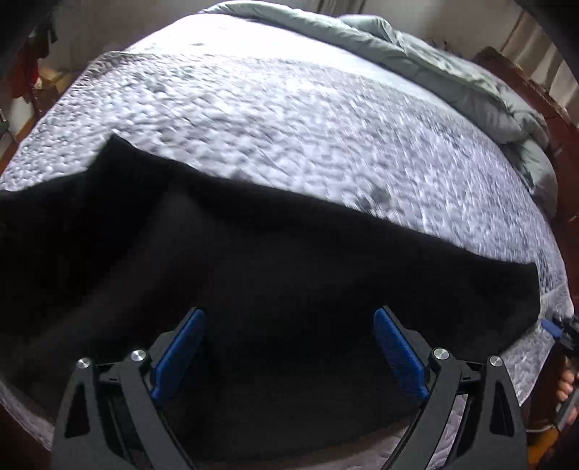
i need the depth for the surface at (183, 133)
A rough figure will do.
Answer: About 19 cm.
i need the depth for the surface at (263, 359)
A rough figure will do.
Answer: About 12 cm.
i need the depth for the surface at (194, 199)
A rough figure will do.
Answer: About 15 cm.
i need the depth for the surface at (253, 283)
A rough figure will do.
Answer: About 13 cm.
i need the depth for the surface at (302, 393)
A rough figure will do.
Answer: About 11 cm.
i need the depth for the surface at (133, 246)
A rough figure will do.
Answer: About 12 cm.
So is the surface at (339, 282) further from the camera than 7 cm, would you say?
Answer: Yes.
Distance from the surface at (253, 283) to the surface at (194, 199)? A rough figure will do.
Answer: Straight line: 7 cm.
